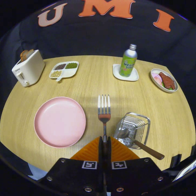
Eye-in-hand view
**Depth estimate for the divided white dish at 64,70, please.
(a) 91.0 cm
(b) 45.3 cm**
b

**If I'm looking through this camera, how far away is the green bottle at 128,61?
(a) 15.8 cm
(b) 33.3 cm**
b

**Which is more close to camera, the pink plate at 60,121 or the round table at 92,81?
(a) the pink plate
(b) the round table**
a

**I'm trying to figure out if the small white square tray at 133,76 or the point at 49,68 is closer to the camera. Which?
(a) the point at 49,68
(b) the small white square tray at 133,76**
b

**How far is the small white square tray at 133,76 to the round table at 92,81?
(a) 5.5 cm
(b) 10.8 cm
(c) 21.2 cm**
c

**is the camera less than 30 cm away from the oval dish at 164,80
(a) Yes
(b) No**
b

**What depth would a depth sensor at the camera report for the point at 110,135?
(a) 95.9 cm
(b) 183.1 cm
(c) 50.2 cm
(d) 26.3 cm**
d

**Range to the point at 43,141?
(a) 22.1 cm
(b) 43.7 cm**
a

